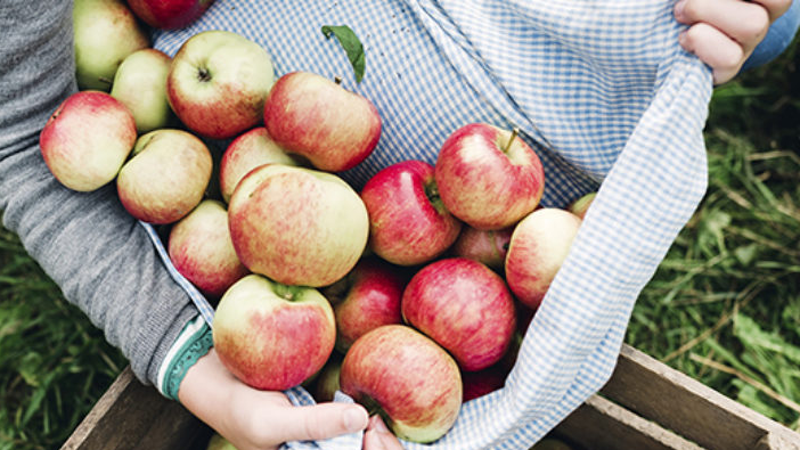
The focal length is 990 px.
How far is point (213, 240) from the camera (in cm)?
58.0
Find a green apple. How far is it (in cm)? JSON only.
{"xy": [272, 332], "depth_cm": 51.4}
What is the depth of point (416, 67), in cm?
61.0
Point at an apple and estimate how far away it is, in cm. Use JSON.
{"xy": [296, 226], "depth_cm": 51.5}
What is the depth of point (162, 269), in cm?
59.6
